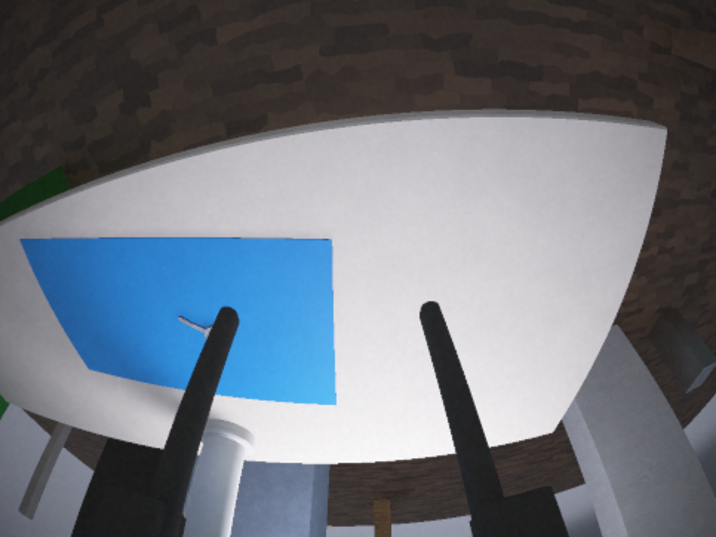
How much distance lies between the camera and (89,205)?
235mm

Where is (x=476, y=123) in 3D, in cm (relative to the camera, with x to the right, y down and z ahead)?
(8.2, -10.0, 20.5)

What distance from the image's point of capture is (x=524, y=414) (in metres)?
0.418

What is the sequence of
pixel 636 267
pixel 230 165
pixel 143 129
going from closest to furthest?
pixel 230 165, pixel 143 129, pixel 636 267

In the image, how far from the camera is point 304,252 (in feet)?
0.861

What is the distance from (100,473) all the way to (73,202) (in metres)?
2.026

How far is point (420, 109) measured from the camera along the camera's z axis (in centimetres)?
86.7

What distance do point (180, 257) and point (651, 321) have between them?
218.8cm

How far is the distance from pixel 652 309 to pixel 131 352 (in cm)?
216.7

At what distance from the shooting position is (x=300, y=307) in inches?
11.60

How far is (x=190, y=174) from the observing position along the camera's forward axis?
0.737 ft

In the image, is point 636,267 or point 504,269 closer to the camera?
point 504,269

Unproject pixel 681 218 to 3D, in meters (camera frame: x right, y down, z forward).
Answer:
(1.511, -0.223, 1.017)

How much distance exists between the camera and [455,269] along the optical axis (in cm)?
27.2

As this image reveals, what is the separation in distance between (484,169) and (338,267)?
13.8 centimetres

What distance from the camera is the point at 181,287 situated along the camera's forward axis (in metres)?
0.284

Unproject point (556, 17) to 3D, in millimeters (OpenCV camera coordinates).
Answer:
(596, -751, 666)

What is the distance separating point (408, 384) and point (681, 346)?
6.172 feet

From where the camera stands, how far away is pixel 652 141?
196mm

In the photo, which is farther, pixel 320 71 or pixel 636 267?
pixel 636 267

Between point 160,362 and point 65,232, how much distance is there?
193 mm

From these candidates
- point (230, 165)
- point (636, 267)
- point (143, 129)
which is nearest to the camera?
point (230, 165)
